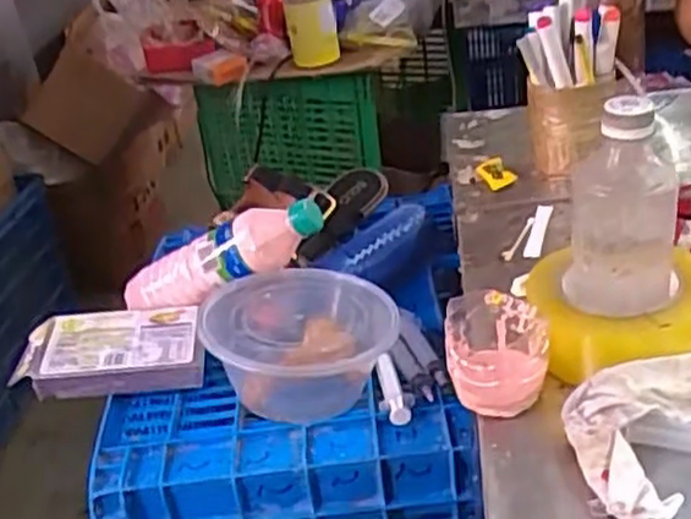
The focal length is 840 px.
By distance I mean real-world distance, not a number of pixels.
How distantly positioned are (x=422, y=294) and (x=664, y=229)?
0.402 m

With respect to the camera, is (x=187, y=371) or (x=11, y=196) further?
(x=11, y=196)

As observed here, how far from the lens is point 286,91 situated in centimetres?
159.0

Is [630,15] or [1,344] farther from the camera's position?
[1,344]

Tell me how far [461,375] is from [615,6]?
414 millimetres

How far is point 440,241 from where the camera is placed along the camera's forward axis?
2.984 feet

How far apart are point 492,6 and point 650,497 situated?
3.557ft

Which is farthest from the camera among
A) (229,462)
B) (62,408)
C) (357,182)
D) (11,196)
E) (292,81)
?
(11,196)

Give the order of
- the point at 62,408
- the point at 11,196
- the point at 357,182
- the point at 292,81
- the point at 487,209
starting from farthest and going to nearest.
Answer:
the point at 11,196 > the point at 62,408 > the point at 292,81 > the point at 357,182 > the point at 487,209

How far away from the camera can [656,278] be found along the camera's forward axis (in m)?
0.543

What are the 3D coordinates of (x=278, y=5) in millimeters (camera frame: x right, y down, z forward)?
(-124, -467, 1553)

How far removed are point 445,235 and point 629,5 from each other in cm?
29.3

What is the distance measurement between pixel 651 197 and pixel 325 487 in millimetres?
362

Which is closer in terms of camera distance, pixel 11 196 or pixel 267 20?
pixel 267 20

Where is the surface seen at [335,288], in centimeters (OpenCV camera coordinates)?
(-0.9, 2.7, 79.1)

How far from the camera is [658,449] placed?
490 millimetres

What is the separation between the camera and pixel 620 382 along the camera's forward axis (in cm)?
50.0

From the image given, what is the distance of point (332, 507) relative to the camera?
0.707 meters

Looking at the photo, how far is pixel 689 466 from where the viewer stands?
481 millimetres

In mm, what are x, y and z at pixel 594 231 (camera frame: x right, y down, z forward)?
(159, -18, 534)

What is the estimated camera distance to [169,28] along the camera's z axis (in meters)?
1.661

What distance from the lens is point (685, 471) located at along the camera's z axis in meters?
0.481

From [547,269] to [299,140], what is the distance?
120.1 centimetres
